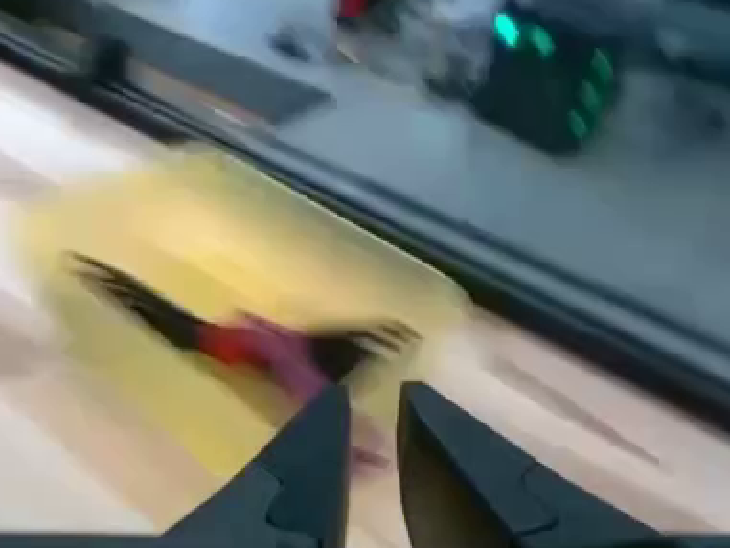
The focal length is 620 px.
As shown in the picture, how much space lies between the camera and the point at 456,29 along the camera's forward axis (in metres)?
3.079

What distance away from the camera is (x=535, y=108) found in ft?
8.001

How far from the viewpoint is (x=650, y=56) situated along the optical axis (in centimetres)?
238.4

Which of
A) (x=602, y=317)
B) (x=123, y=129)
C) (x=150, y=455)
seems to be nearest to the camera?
(x=150, y=455)

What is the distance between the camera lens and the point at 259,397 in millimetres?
304

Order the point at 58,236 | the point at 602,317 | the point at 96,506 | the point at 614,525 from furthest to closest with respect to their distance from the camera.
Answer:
the point at 602,317 → the point at 58,236 → the point at 96,506 → the point at 614,525

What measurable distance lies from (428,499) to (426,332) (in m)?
0.191

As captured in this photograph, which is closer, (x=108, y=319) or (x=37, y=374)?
(x=108, y=319)

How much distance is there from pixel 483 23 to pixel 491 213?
1.492 metres

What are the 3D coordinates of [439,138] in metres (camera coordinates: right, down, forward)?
(0.276, -0.507, 2.426)

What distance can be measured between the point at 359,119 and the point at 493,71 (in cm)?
56.7

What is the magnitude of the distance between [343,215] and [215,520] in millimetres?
375

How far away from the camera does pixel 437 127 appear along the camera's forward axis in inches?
98.49

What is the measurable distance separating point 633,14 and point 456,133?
70.9cm

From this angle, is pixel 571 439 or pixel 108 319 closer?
pixel 108 319

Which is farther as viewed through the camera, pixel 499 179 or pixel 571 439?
pixel 499 179

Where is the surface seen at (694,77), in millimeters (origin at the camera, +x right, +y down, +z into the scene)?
(1258, -751, 2538)

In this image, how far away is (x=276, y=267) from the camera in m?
0.368

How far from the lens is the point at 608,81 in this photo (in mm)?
2318

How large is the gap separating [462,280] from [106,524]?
24.7cm

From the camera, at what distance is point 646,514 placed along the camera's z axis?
29.2 cm

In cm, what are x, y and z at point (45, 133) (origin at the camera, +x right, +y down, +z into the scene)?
(-25.5, -11.2, 48.5)

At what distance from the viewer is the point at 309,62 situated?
2866mm
